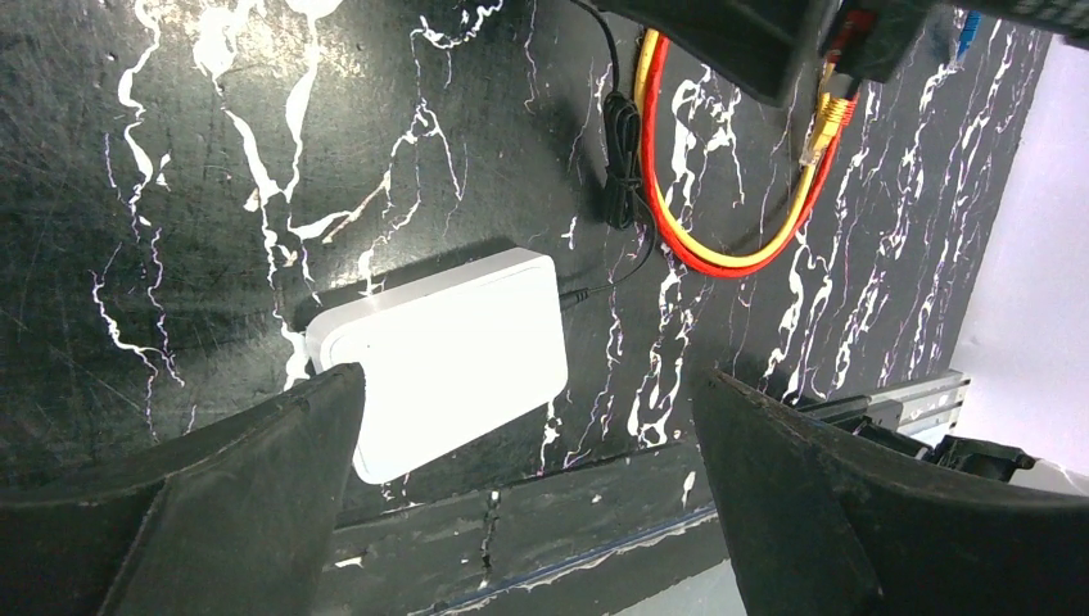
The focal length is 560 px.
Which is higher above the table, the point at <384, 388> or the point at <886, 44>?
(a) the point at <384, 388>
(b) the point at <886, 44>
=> b
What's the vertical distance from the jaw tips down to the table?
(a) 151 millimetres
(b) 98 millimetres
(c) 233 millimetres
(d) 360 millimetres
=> b
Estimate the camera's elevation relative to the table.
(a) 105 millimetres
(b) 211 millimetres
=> b
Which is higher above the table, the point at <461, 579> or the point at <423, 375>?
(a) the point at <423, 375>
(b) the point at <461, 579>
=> a
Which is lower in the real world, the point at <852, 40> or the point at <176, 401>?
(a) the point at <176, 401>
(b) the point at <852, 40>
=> a
